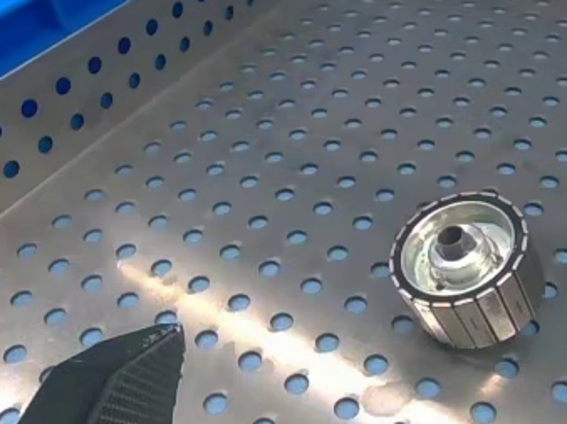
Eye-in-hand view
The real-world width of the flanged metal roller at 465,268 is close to 3.7 cm.
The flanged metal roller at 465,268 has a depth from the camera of 18.0 cm.
